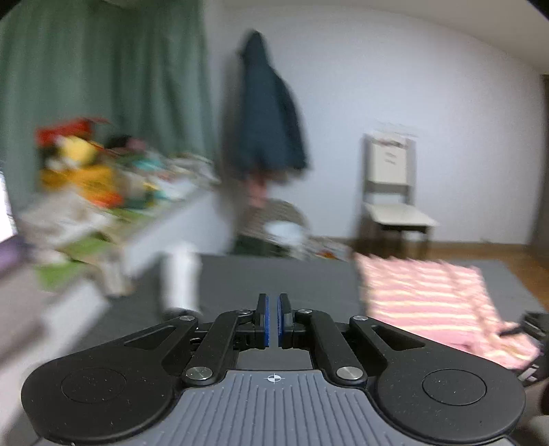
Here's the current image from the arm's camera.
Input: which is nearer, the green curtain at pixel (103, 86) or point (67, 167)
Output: point (67, 167)
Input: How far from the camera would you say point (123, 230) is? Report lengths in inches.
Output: 28.5
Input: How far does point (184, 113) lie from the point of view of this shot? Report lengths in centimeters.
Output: 126.8
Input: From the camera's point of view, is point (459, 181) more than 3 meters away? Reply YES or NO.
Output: NO
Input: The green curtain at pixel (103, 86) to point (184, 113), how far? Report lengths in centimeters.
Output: 61.9
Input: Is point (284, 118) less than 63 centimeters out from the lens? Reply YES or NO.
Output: NO
